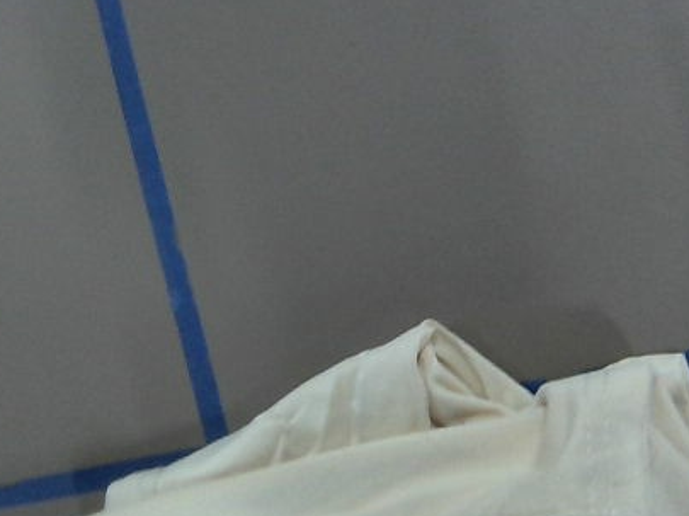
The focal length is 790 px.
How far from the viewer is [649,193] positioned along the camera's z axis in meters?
0.257

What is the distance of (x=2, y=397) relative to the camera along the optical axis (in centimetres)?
33.0

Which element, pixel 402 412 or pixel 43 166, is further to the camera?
pixel 43 166

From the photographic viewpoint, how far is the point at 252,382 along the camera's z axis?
30.2 centimetres

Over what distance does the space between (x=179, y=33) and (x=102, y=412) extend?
0.490 feet

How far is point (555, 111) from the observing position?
264 millimetres

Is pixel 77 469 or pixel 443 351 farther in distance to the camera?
pixel 77 469

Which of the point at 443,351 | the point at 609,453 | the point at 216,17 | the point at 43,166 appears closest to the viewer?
the point at 609,453

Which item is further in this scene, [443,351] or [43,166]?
[43,166]

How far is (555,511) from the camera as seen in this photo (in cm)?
26.3

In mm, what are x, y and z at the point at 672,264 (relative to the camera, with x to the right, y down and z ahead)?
(110, 3, 257)

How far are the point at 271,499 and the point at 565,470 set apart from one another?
0.343ft

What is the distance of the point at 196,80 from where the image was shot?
299 mm

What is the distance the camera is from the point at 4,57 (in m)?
0.321

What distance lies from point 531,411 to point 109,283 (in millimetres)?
166

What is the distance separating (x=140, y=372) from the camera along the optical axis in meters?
0.314

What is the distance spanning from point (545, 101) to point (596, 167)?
29mm

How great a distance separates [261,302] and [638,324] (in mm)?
136

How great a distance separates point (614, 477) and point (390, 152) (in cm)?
13.3

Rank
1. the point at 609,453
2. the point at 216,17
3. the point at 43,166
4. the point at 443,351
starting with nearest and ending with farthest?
the point at 609,453 < the point at 443,351 < the point at 216,17 < the point at 43,166

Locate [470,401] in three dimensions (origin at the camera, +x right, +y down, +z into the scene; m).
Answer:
(0.043, 0.049, 0.271)

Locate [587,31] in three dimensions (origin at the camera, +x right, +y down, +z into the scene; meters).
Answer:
(0.083, -0.077, 0.259)

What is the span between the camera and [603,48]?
258mm
